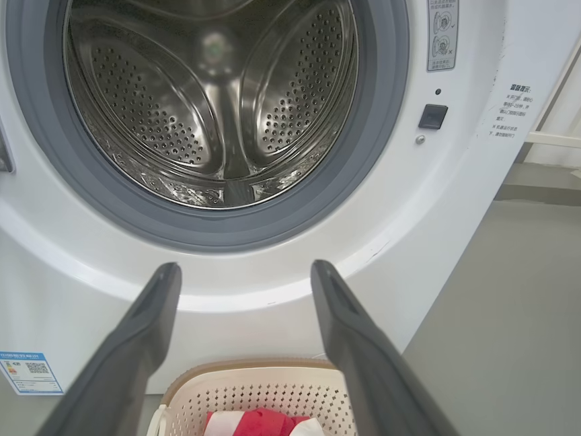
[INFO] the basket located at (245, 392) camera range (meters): 0.453
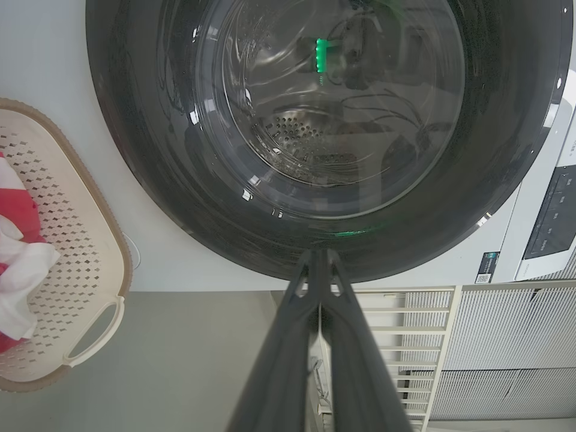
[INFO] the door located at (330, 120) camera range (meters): 0.361
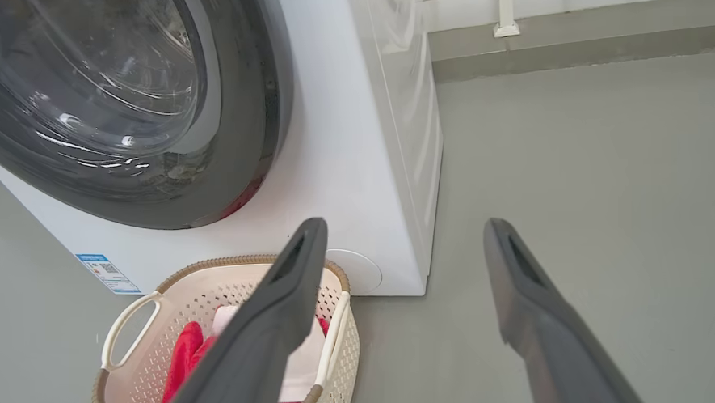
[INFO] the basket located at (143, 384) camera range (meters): 0.533
